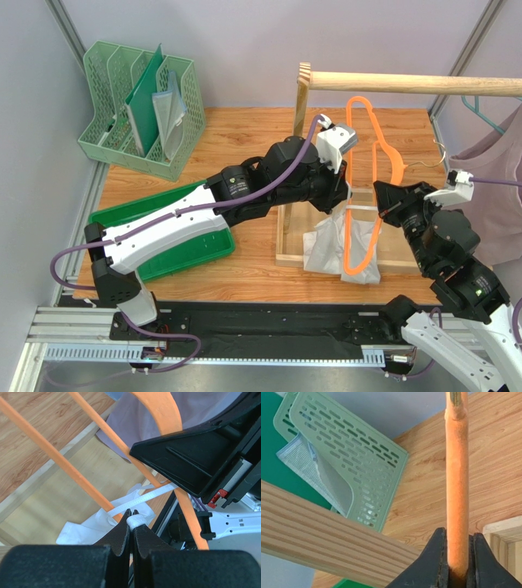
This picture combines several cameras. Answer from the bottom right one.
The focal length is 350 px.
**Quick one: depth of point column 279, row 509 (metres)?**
about 0.278m

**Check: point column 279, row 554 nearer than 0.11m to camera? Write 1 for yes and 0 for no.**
0

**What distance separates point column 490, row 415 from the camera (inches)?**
about 27.2in

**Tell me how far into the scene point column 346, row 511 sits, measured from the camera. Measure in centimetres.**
about 78.3cm

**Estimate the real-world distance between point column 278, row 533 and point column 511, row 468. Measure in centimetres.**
about 42.9cm

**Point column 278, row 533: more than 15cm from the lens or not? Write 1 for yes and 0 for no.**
1

